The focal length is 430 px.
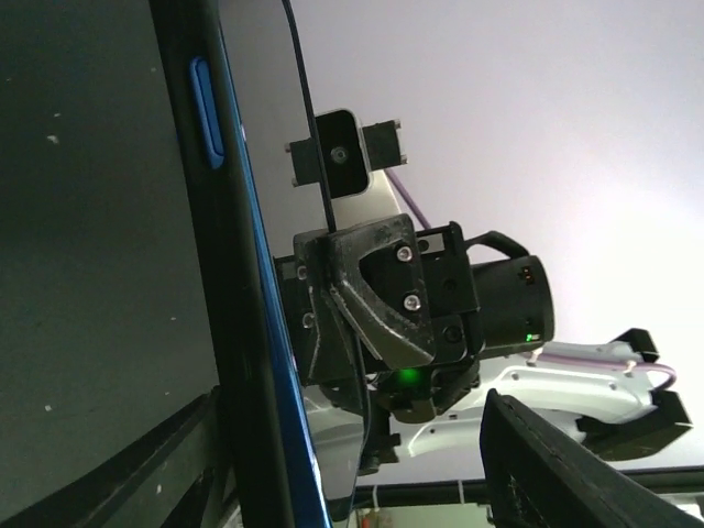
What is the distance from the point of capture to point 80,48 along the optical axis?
0.942ft

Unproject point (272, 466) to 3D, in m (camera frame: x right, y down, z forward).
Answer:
(-0.015, 0.037, 0.080)

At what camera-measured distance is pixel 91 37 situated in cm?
29.8

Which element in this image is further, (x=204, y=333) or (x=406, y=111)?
(x=406, y=111)

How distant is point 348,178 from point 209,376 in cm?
26.6

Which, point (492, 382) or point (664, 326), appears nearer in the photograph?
point (492, 382)

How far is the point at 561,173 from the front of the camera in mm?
752

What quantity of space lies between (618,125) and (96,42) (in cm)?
77.2

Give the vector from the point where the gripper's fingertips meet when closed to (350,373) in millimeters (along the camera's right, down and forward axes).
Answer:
(-2, 7, 68)

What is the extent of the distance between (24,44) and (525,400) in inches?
16.54

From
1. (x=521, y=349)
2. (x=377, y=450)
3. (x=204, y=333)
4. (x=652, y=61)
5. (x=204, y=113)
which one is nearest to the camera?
(x=204, y=113)

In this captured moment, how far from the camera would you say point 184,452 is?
71 mm

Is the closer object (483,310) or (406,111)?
(483,310)

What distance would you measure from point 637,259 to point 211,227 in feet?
2.770

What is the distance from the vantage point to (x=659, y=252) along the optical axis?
29.08 inches

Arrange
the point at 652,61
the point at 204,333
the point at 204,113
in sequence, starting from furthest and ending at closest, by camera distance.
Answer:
the point at 652,61, the point at 204,333, the point at 204,113

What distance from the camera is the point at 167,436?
7.0cm

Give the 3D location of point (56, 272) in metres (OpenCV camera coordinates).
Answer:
(-0.172, 0.003, 0.248)

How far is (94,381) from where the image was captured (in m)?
0.264

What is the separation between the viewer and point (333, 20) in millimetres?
799

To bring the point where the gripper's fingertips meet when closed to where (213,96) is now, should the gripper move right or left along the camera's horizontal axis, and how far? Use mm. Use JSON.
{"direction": "left", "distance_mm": 26}

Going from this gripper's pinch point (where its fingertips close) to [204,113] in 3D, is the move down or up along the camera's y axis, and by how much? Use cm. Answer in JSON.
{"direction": "up", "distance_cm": 6.1}

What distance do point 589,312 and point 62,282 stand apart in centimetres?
78.4

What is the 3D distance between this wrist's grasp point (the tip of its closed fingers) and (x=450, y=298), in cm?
11.2

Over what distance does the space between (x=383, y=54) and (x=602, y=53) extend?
0.374 m

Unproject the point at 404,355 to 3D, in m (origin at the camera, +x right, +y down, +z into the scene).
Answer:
(0.020, 0.034, 0.169)

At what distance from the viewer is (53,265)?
24.6cm
